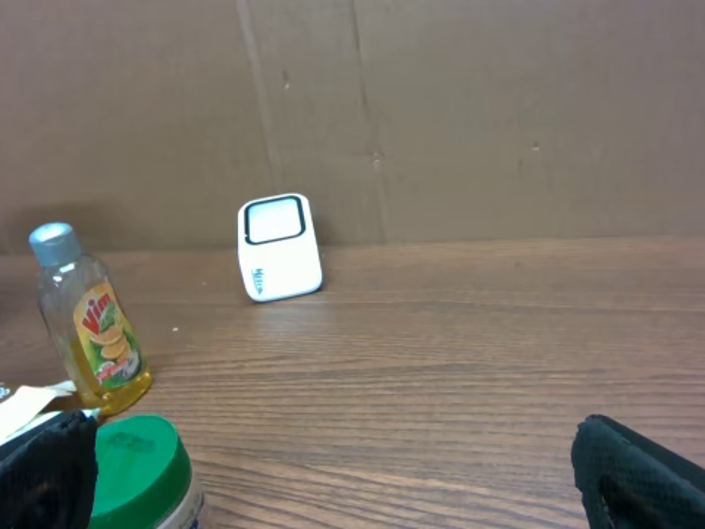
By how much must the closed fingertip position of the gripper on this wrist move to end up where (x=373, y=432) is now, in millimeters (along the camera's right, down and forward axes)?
(17, 88, 252)

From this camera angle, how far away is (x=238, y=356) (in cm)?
45.9

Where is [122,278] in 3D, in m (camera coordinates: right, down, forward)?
(-0.333, 0.020, 0.685)

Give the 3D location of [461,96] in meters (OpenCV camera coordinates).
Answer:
(0.126, -0.193, 0.546)

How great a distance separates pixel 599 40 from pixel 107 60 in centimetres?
62.4

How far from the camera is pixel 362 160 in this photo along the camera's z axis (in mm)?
616

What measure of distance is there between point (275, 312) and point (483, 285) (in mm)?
228

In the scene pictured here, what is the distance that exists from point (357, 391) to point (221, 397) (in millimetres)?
119

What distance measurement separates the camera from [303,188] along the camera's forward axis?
659mm

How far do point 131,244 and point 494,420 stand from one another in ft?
2.24

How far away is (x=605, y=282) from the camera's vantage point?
479 millimetres

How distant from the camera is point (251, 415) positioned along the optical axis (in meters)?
0.38

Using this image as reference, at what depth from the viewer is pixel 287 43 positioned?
577 mm

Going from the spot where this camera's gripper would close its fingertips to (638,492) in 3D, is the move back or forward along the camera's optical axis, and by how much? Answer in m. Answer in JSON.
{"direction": "back", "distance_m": 0.019}

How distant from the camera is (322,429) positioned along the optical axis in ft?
1.17

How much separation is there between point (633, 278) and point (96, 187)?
77.4 centimetres

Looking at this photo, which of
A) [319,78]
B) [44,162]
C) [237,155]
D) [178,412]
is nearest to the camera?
[178,412]

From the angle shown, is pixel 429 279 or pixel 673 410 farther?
pixel 429 279

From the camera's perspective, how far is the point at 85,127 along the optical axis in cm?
72.5

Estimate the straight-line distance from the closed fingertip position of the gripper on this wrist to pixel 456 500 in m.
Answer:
0.23

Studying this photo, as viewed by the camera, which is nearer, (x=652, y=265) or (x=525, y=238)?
(x=652, y=265)

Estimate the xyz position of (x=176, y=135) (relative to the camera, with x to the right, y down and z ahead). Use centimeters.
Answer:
(-25.3, -18.5, 68.1)

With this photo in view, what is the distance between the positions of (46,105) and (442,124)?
2.003 feet

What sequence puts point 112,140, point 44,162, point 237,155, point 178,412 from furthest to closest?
point 44,162
point 112,140
point 237,155
point 178,412

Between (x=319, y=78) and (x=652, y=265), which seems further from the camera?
(x=319, y=78)

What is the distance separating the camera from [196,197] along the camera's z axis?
719 millimetres

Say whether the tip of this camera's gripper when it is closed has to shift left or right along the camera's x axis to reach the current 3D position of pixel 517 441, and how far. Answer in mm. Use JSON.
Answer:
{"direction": "right", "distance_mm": 112}
